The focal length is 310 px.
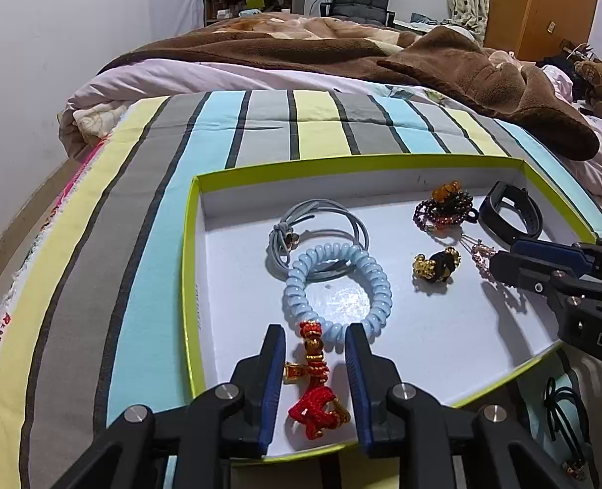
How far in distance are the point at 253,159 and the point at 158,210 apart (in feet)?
0.29

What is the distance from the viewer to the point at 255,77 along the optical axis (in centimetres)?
48.9

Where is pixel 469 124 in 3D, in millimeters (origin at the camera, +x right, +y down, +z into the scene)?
(221, -161, 336)

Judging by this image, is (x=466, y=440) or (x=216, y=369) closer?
(x=466, y=440)

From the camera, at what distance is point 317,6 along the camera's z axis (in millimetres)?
1931

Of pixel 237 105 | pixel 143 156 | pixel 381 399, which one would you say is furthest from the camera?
pixel 237 105

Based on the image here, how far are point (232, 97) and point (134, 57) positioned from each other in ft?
1.32

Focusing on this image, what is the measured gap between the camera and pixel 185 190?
20.9cm

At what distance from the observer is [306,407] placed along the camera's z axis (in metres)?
0.10

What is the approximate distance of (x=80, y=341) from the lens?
0.408 feet

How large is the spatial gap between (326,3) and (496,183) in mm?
2453

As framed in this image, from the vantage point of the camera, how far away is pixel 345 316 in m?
0.14

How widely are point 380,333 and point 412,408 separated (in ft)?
0.25

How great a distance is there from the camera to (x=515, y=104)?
46.7 centimetres

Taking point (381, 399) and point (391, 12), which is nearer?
point (381, 399)

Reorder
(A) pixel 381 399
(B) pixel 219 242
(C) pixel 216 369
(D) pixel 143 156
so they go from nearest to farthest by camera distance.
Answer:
(A) pixel 381 399 → (C) pixel 216 369 → (B) pixel 219 242 → (D) pixel 143 156

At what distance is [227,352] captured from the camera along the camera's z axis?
0.430ft

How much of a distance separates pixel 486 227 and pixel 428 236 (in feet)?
0.19

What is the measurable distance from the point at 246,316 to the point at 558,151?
692mm

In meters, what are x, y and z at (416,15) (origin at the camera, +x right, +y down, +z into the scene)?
(0.923, -1.910, 1.854)

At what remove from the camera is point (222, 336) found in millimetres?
137

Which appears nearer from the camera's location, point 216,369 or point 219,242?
point 216,369

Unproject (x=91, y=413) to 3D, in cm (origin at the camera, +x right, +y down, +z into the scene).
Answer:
(-9.9, 7.7, 10.1)
